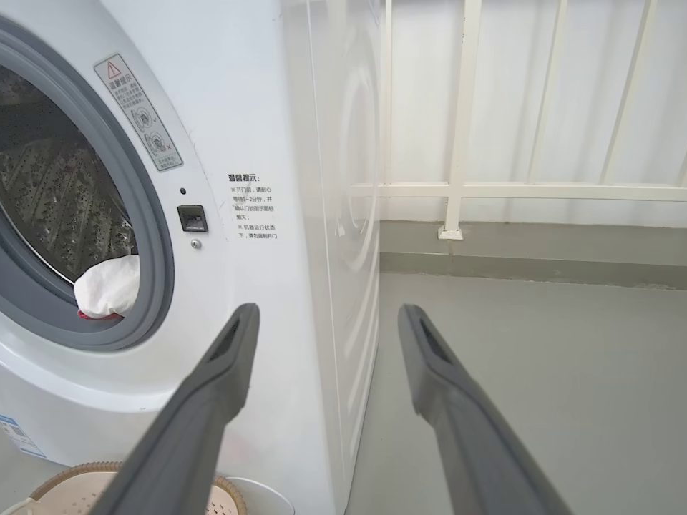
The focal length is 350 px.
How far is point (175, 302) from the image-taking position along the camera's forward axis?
0.309m

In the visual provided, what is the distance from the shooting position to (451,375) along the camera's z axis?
7.5cm

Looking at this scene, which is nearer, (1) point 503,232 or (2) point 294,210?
(2) point 294,210

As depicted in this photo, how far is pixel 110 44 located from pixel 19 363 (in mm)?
430

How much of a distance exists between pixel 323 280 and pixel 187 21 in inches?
7.47

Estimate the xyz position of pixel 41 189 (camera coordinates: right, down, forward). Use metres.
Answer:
(-0.448, -0.102, 0.473)

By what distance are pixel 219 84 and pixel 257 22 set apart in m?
0.039

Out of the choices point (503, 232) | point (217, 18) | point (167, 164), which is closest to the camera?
point (217, 18)

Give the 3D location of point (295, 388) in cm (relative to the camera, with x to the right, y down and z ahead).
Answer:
(-4.2, 11.4, 30.0)

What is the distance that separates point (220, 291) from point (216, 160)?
0.119m

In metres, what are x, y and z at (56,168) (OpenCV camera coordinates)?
(-0.455, -0.142, 0.508)

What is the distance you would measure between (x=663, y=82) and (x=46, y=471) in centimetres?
150.4

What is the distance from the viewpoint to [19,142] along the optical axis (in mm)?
422

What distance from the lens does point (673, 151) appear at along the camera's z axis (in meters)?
0.898

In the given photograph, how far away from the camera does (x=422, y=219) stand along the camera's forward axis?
1.087m

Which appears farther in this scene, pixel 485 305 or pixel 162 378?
pixel 485 305

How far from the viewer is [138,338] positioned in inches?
13.71

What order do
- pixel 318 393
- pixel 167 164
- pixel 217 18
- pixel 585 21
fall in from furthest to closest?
pixel 585 21
pixel 318 393
pixel 167 164
pixel 217 18

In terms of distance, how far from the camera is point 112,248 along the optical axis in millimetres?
554

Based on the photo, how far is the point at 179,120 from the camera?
0.207 metres

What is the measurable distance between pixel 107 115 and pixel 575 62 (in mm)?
1008

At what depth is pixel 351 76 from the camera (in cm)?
31.8
